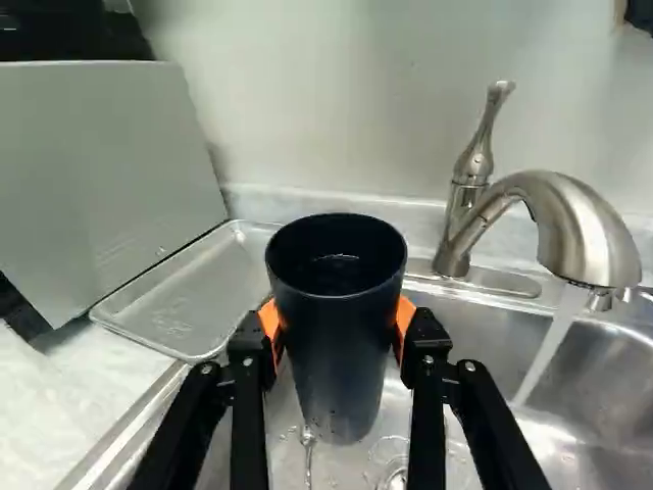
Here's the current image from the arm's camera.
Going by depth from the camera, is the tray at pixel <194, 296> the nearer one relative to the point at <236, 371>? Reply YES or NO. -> NO
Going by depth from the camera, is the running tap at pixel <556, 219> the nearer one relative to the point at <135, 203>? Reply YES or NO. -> YES
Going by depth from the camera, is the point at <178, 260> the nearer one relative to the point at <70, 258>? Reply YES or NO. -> NO
